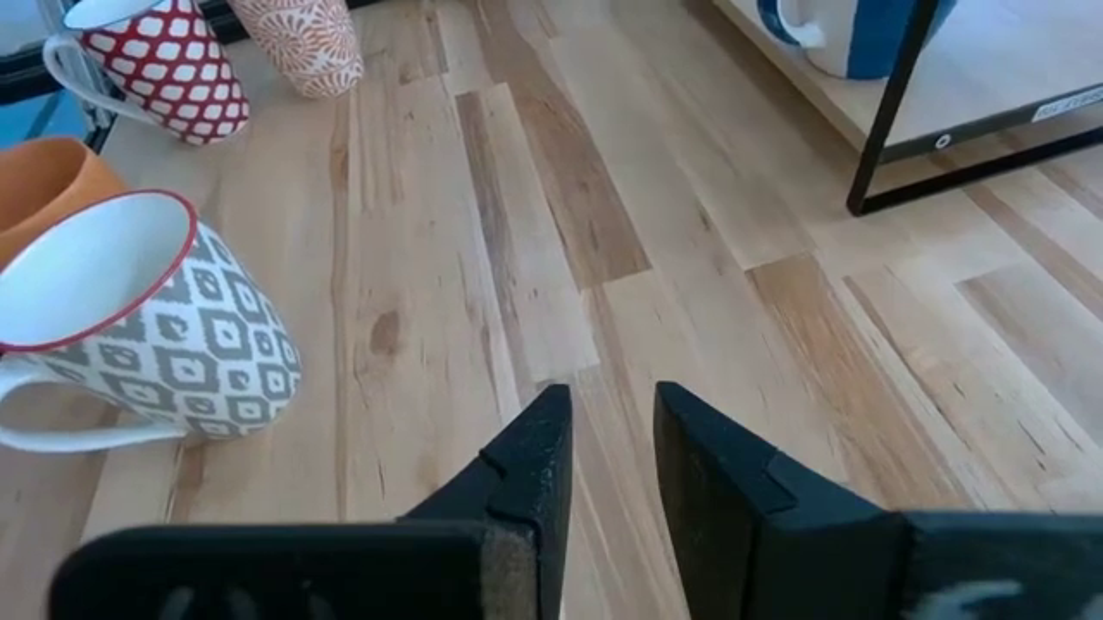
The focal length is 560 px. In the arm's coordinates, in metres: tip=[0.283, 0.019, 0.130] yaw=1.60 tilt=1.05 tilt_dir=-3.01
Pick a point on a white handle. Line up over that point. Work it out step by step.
White handle: pixel (59, 441)
Spot straight below the gripper: (653, 583)
Gap right in the image ≈ -0.241 m
Gap up in the image ≈ 0.049 m
Image right, in the arm's axes = (cos(yaw), sin(yaw)) = (cos(1.60), sin(1.60)) = (-0.029, 1.000)
Image up, in the arm's axes = (-sin(yaw), cos(yaw)) = (-1.000, -0.029)
Move = gap right × image right + gap up × image up = -0.241 × (-0.029, 1.000) + 0.049 × (-1.000, -0.029) = (-0.042, -0.242) m
New position = tip + move = (0.283, 0.019) + (-0.042, -0.242) = (0.241, -0.223) m
Distance to move = √((-0.042)² + (-0.242)²) = 0.246 m
Lined up to begin with (within 0.02 m)? 0.246 ≥ 0.02, so no
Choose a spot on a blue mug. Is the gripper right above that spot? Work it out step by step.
Blue mug: pixel (848, 37)
Spot straight below the gripper: (653, 583)
Gap right in the image ≈ 0.127 m
Gap up in the image ≈ 0.235 m
Image right, in the arm's axes = (cos(yaw), sin(yaw)) = (cos(1.60), sin(1.60)) = (-0.029, 1.000)
Image up, in the arm's axes = (-sin(yaw), cos(yaw)) = (-1.000, -0.029)
Move = gap right × image right + gap up × image up = 0.127 × (-0.029, 1.000) + 0.235 × (-1.000, -0.029) = (-0.239, 0.120) m
New position = tip + move = (0.283, 0.019) + (-0.239, 0.120) = (0.044, 0.139) m
Distance to move = √((-0.239)² + 0.120²) = 0.267 m
Lined up (within 0.02 m)? 0.267 ≥ 0.02, so no
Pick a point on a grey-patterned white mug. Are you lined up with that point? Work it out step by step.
Grey-patterned white mug: pixel (140, 321)
Spot straight below the gripper: (653, 583)
Gap right in the image ≈ -0.179 m
Gap up in the image ≈ 0.073 m
Image right, in the arm's axes = (cos(yaw), sin(yaw)) = (cos(1.60), sin(1.60)) = (-0.029, 1.000)
Image up, in the arm's axes = (-sin(yaw), cos(yaw)) = (-1.000, -0.029)
Move = gap right × image right + gap up × image up = -0.179 × (-0.029, 1.000) + 0.073 × (-1.000, -0.029) = (-0.068, -0.181) m
New position = tip + move = (0.283, 0.019) + (-0.068, -0.181) = (0.215, -0.162) m
Distance to move = √((-0.068)² + (-0.181)²) = 0.193 m
Lined up (within 0.02 m)? 0.193 ≥ 0.02, so no
